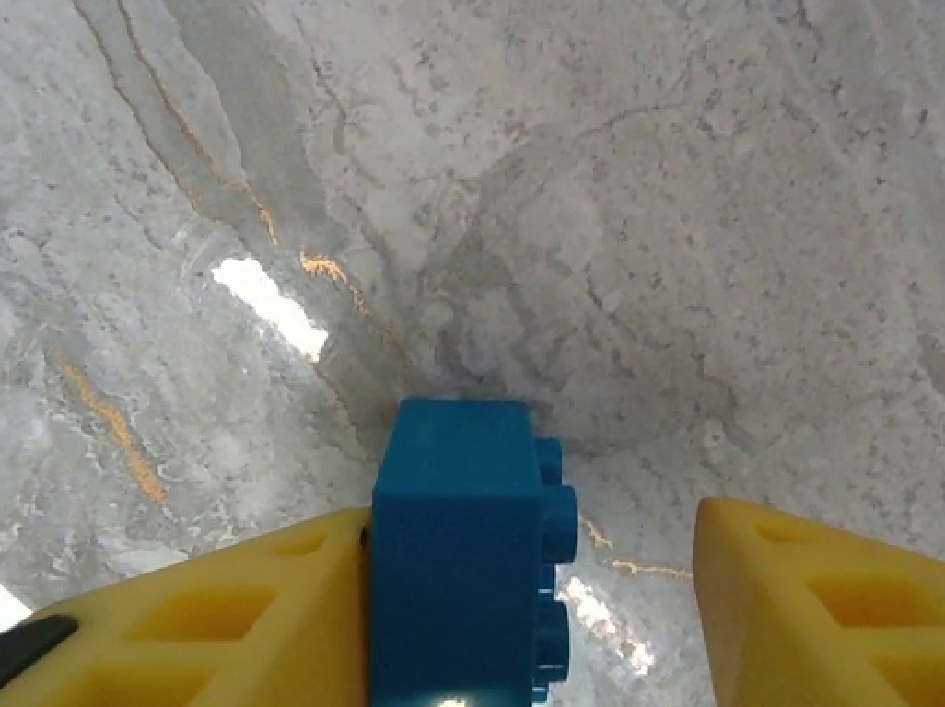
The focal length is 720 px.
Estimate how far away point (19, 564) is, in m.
0.114
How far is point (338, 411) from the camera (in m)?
0.111
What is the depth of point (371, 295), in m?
0.108
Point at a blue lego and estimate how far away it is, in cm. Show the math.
Position in the image: (468, 551)
Opposite edges: (370, 552), (573, 554)
Size in pixels = sqrt((573 - 370)^2 + (554 - 552)^2) = 203 px
Real size: about 2.4 cm
Distance = focal length * real size / size in pixels = 720 * 2.4 / 203 = 8.5 cm
